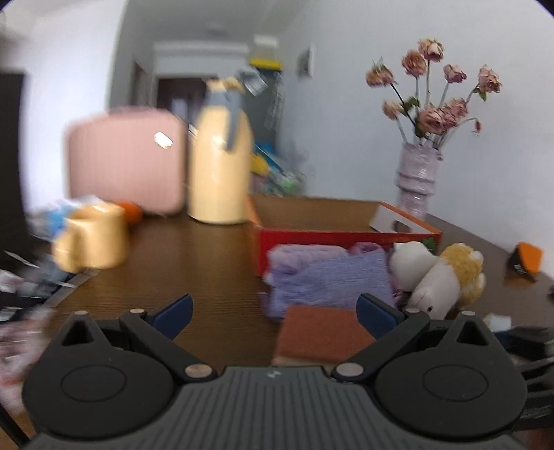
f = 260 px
- What distance separates the cloth @ [329, 277] from the camera (inches)? Round it. Write numbers in words.
- eleven inches
- I'd like to know which is nearer the camera: the sponge @ [321, 332] or the surface at [126, 72].
- the sponge @ [321, 332]
- From the viewpoint of this shot, is the surface at [302, 123] under 200 inches away? Reply YES or NO.
- YES
- checking depth order, the surface at [462, 169] or the surface at [263, 242] nearer the camera?
- the surface at [263, 242]
